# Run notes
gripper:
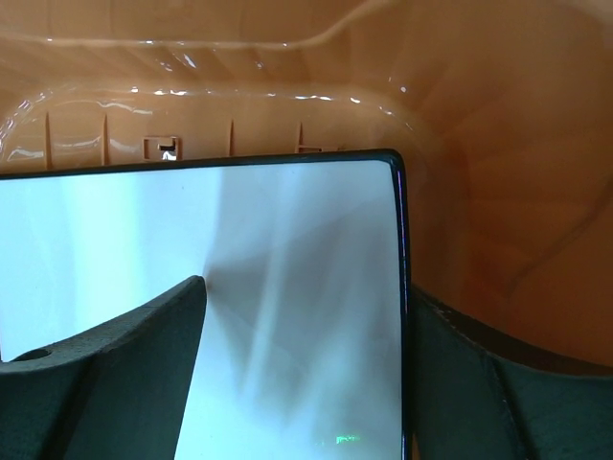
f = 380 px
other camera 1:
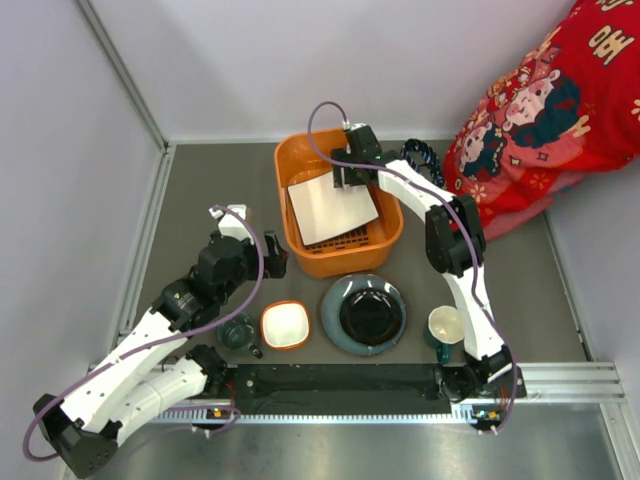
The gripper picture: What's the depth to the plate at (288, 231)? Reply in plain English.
The plate at (288, 231) has a depth from the camera of 5.4 inches.
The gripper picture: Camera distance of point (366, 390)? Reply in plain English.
Point (366, 390) lies at roughly 5.3 inches from the camera.
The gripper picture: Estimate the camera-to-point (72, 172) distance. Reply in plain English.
The distance between the lens and point (72, 172) is 6.0 inches.
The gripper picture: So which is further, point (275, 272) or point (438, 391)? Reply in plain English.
Of point (275, 272) and point (438, 391), the one sitting further away is point (275, 272).
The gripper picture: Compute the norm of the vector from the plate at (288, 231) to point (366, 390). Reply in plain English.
Between the plate at (288, 231) and point (366, 390), the distance is 2.5 inches.
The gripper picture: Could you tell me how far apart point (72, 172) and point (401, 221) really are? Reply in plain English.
Taking depth into account, point (72, 172) and point (401, 221) are 5.2 inches apart.
